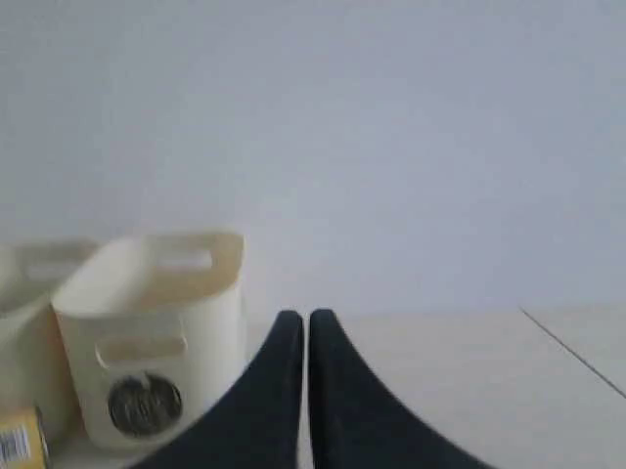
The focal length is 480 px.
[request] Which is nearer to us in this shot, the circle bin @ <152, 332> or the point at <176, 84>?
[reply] circle bin @ <152, 332>
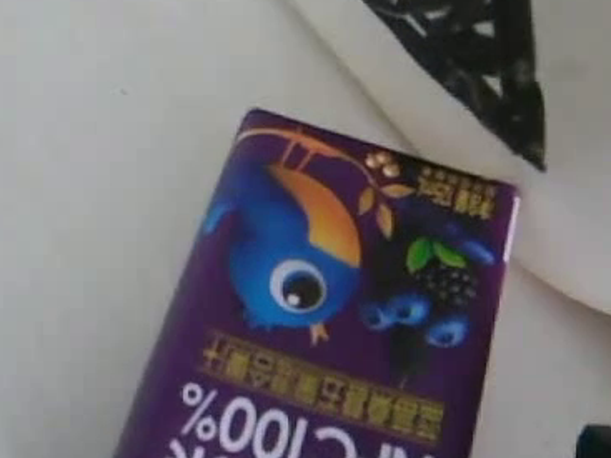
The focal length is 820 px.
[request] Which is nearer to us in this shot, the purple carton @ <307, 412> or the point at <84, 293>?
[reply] purple carton @ <307, 412>
